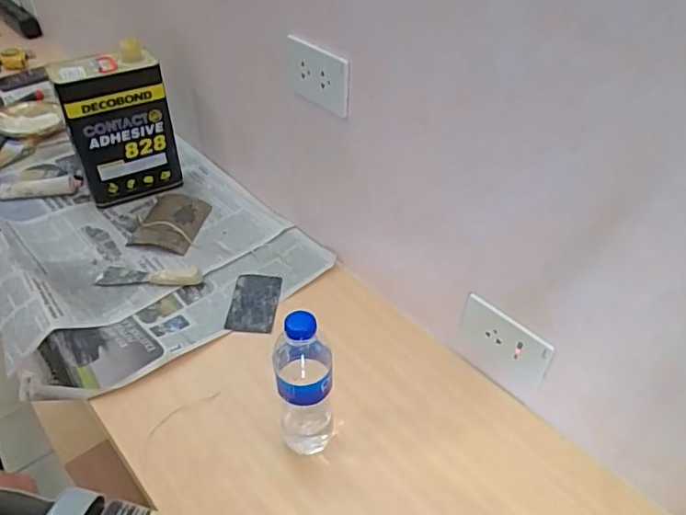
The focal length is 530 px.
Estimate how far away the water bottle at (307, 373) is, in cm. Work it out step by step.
Edges: (302, 309), (304, 455)
Physical span ≈ 16.0 cm
Span in pixels = √((304 − 302)² + (455 − 309)²) = 146 px
Depth = focal length × physical span / span in pixels = 530 × 16.0 / 146 = 58.1 cm
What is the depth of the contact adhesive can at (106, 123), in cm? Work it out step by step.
Edges: (99, 54), (146, 196)
Physical span ≈ 26.1 cm
Span in pixels = √((146 − 99)² + (196 − 54)²) = 150 px
Depth = focal length × physical span / span in pixels = 530 × 26.1 / 150 = 92.2 cm
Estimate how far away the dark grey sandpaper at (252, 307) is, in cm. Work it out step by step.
Edges: (261, 274), (246, 332)
Physical span ≈ 9.1 cm
Span in pixels = √((261 − 246)² + (332 − 274)²) = 60 px
Depth = focal length × physical span / span in pixels = 530 × 9.1 / 60 = 80.4 cm
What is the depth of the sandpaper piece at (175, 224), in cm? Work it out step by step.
Edges: (127, 244), (211, 206)
Physical span ≈ 16.2 cm
Span in pixels = √((211 − 127)² + (244 − 206)²) = 92 px
Depth = focal length × physical span / span in pixels = 530 × 16.2 / 92 = 93.3 cm
